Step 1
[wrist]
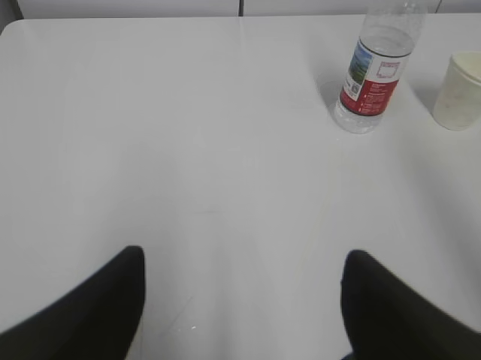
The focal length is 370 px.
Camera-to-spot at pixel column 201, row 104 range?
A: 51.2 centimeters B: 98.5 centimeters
A

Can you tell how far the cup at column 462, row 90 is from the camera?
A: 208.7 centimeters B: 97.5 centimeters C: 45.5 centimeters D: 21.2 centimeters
C

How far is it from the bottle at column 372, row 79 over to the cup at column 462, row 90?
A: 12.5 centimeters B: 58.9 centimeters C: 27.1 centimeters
A

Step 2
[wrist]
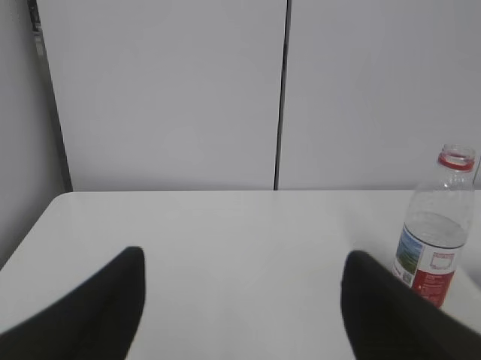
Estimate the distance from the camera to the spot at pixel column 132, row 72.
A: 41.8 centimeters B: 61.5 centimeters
B

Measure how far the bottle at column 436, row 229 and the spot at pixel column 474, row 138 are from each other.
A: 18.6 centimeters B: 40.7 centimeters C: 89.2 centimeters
B

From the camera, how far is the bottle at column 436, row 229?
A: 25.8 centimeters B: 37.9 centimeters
B

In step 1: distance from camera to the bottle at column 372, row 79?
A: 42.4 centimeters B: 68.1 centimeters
A

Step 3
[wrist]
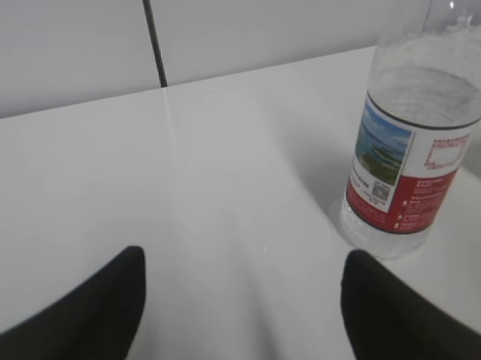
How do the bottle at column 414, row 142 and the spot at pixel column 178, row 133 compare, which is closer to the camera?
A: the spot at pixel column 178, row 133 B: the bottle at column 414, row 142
B

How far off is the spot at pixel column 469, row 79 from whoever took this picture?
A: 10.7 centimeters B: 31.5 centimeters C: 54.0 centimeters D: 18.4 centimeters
D

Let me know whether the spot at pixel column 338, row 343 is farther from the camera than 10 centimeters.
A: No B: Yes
B

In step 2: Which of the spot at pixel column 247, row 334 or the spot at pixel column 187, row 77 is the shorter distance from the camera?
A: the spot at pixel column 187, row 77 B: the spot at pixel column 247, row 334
B

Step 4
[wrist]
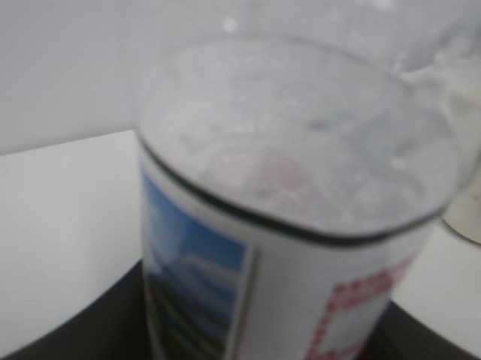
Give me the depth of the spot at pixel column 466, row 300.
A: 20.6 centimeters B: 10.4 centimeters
A

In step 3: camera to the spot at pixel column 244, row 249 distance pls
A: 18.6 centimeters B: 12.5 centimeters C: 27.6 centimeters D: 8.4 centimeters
C

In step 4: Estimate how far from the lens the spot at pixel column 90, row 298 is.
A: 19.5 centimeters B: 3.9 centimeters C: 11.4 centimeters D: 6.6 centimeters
A

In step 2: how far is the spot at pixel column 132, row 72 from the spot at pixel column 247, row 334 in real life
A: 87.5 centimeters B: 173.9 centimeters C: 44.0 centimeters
C

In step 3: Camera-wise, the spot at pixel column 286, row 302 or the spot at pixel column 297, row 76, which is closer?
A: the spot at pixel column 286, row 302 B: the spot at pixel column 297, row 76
A

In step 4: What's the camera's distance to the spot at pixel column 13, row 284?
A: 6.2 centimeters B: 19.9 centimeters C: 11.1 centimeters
B

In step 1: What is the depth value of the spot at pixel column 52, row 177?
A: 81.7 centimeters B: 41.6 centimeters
B

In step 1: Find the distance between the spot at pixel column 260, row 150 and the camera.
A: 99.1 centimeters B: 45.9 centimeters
B

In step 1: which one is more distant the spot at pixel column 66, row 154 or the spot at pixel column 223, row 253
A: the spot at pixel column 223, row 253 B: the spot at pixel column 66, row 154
B

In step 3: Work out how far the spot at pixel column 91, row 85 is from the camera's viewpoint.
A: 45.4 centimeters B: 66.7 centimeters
A

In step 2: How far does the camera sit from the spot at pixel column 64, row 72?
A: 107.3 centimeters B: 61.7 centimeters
B

